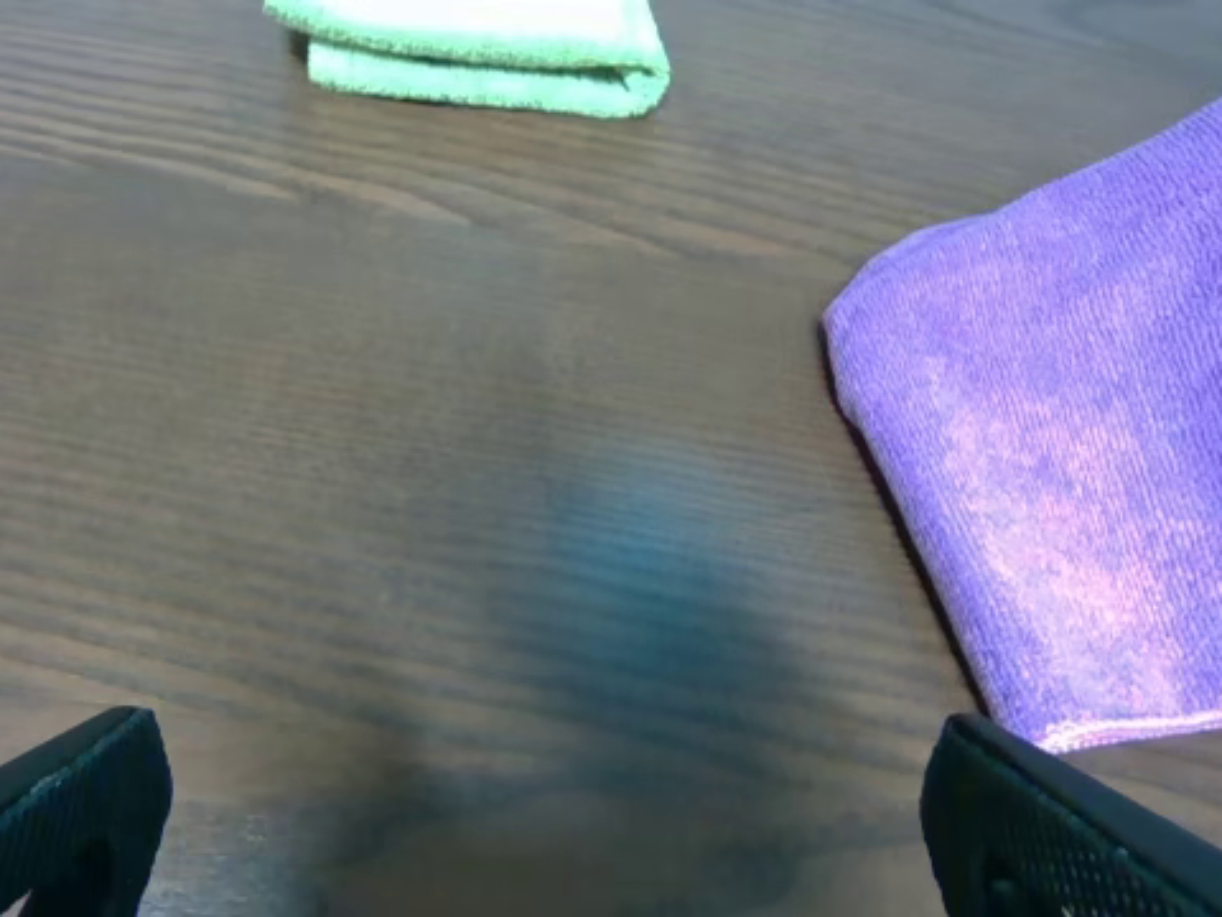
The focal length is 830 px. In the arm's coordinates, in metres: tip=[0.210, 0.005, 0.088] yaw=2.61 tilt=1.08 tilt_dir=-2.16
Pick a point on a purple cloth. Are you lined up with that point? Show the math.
Purple cloth: at (1088, 342)
Spot straight below the gripper: (477, 885)
Offset right in the picture: about 0.176 m
Offset up in the picture: about 0.148 m
Picture right, in the arm's axes = (cos(yaw), sin(yaw)) = (cos(2.61), sin(2.61)) = (-0.862, 0.507)
Picture up, in the arm's axes = (-sin(yaw), cos(yaw)) = (-0.507, -0.862)
Move = offset right * picture right + offset up * picture up = 0.176 * (-0.862, 0.507) + 0.148 * (-0.507, -0.862) = (-0.227, -0.038) m
New position = tip + move = (0.210, 0.005) + (-0.227, -0.038) = (-0.017, -0.033) m
Distance to move = sqrt((-0.227)^2 + (-0.038)^2) = 0.230 m
Lined up (within 0.02 m)? 0.230 >= 0.02, so no
